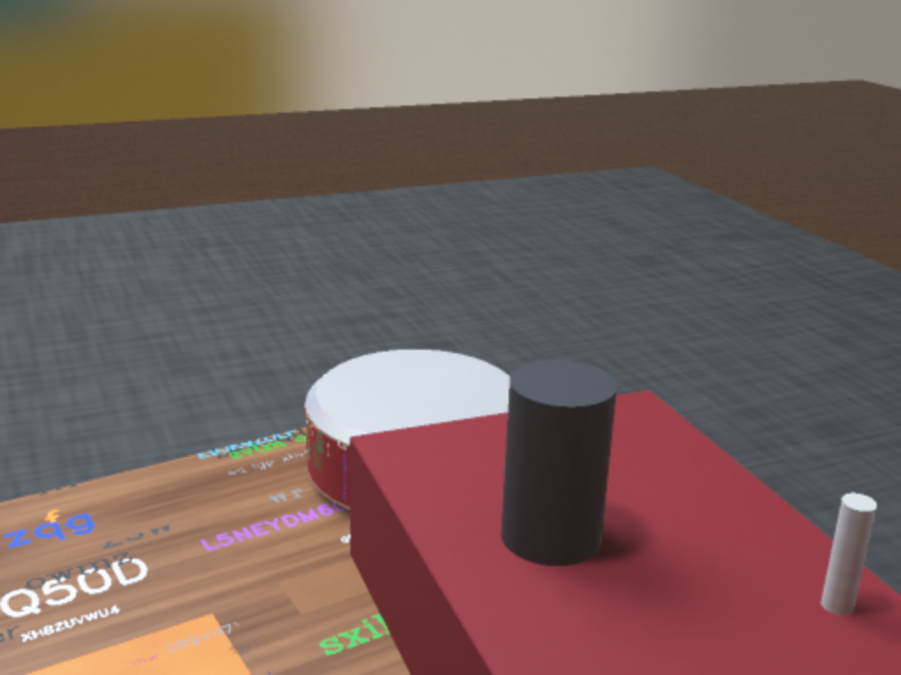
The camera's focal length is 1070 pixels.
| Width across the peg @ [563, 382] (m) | 0.028 |
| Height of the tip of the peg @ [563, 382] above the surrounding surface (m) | 0.048 |
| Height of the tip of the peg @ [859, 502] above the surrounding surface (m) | 0.031 |
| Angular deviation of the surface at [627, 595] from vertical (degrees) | 90 |
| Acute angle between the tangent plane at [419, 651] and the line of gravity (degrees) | 0 |
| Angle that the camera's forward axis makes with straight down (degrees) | 67 |
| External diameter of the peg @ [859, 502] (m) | 0.008 |
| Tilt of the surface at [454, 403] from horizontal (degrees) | 0 |
